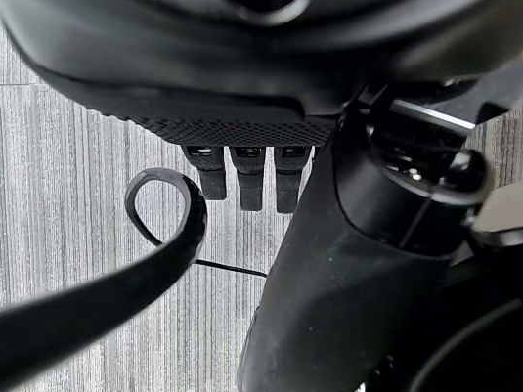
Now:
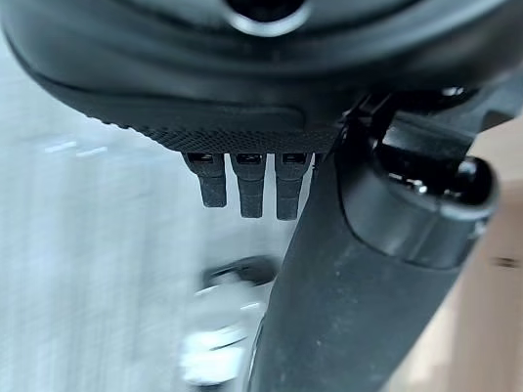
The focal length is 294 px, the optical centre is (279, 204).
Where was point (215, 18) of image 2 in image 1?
moved
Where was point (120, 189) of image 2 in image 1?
hidden
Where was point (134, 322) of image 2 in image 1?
[241, 279]
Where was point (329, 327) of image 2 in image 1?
moved
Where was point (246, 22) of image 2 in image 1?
moved
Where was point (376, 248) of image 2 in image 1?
on the gripper
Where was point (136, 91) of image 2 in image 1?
on the gripper
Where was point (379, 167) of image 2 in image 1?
on the gripper
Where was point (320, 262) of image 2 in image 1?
on the gripper
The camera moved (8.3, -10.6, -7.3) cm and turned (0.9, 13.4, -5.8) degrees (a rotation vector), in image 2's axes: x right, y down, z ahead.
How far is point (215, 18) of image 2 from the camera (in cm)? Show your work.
In image 1: it moved, so can't triangulate
Estimated depth ≈ 4.6 cm
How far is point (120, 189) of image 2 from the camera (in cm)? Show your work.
In image 1: hidden, so can't triangulate
Estimated depth ≈ 61.9 cm
